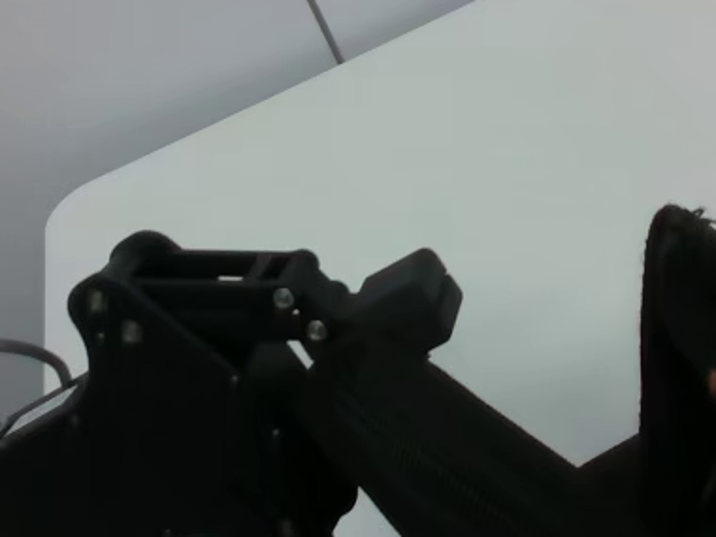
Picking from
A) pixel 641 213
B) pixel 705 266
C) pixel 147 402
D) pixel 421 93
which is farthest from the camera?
pixel 421 93

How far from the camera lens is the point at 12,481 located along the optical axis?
0.245m

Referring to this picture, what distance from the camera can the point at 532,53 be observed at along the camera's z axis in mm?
584

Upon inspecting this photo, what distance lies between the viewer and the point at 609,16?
0.581 metres

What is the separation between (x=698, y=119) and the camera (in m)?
0.502

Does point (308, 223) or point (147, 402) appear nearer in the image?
point (147, 402)

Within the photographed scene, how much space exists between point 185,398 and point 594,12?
0.420 m

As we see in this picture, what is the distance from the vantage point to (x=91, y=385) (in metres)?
0.236

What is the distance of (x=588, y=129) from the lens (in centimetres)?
52.6

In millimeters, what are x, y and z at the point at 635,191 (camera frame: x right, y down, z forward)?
(120, -33, 487)

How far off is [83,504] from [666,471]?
122mm

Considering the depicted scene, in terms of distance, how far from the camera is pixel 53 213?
653 millimetres

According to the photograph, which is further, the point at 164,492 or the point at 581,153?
the point at 581,153

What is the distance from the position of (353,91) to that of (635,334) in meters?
0.251

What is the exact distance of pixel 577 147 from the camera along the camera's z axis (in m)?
0.521

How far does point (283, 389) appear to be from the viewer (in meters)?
0.238

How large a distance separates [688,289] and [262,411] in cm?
9.0

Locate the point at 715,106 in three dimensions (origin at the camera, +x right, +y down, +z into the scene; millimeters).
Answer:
(159, -72, 504)

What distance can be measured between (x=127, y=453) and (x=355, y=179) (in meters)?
0.342

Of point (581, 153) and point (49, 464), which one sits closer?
point (49, 464)

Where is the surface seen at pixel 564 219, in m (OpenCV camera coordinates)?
(0.090, -0.021, 0.492)

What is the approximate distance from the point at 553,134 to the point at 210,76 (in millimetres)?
223

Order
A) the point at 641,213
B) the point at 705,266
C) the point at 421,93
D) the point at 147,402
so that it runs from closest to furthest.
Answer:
the point at 705,266 < the point at 147,402 < the point at 641,213 < the point at 421,93
